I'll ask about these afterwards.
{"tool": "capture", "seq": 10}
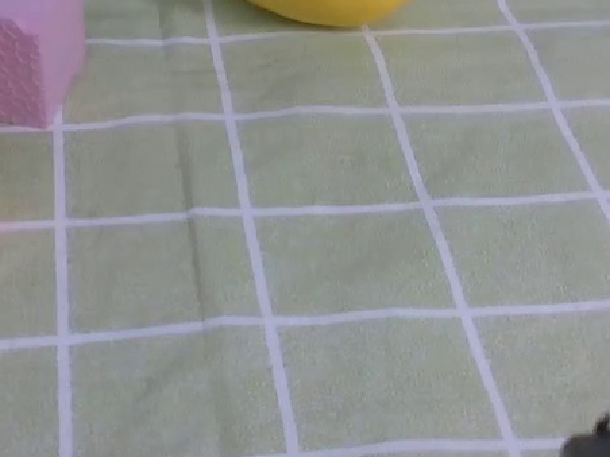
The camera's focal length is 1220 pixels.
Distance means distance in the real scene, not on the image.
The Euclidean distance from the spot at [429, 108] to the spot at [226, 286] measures 9.9 cm.
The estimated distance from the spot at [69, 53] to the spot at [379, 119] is 9.2 cm.
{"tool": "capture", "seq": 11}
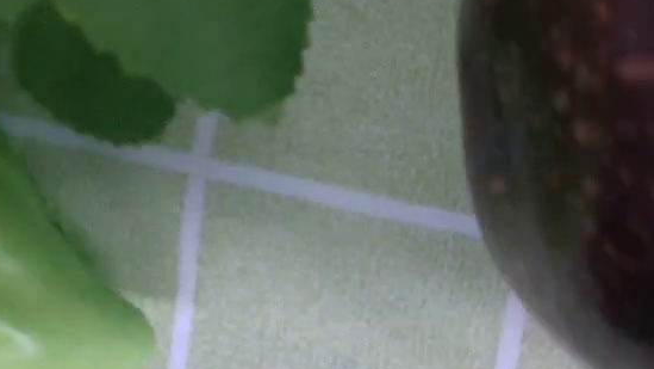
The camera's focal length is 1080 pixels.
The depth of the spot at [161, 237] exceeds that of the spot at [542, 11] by 7.0 cm.
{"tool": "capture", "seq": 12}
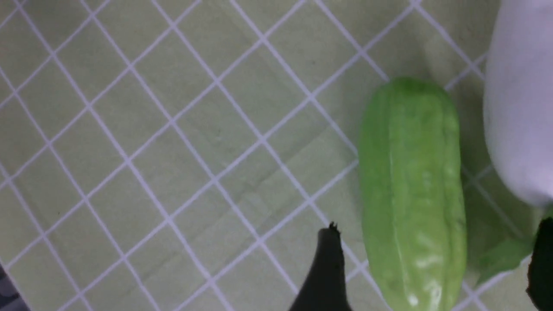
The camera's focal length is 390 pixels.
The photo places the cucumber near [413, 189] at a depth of 18.1 cm.
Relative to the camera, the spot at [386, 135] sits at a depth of 19.1 cm.
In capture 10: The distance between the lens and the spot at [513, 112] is 37.1 cm.
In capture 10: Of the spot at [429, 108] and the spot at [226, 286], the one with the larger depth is the spot at [429, 108].
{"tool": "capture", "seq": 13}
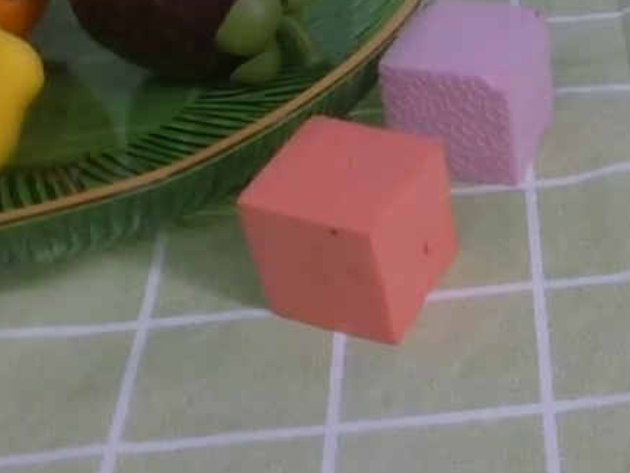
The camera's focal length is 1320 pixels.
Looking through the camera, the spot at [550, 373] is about 30.1 cm away.
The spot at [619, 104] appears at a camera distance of 37.3 cm.
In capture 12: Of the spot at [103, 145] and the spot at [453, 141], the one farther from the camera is the spot at [103, 145].
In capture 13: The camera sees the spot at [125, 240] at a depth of 35.9 cm.
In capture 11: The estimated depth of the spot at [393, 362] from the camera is 15.9 cm.
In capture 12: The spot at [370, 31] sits 23.6 cm from the camera.
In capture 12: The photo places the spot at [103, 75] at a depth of 26.7 cm.
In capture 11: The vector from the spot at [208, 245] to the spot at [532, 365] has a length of 5.1 cm.
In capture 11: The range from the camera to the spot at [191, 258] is 16.3 cm.
